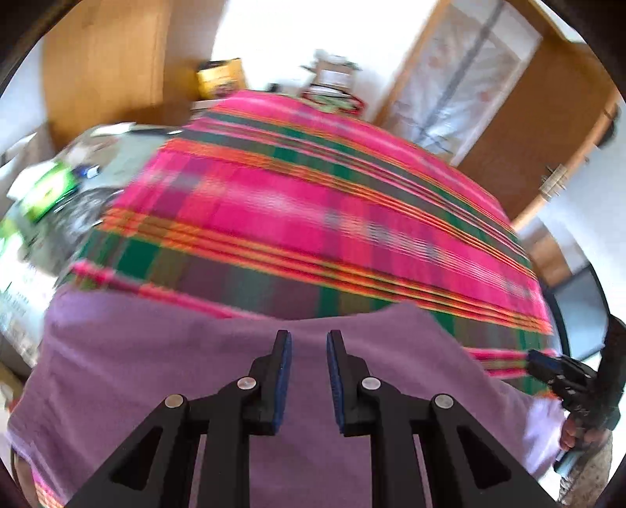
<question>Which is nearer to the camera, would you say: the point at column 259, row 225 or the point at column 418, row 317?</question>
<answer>The point at column 418, row 317, it seems.</answer>
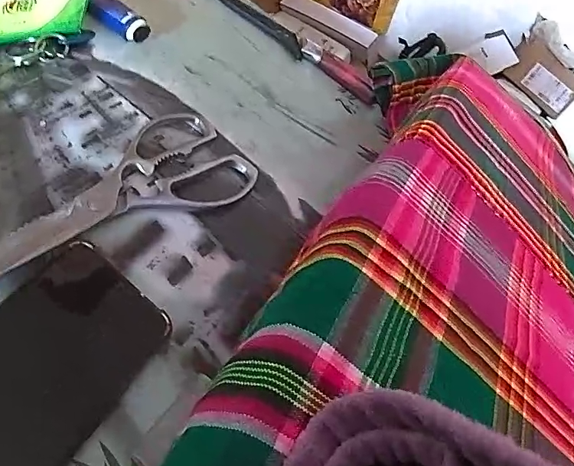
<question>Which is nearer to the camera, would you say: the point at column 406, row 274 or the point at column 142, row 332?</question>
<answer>The point at column 406, row 274, it seems.</answer>
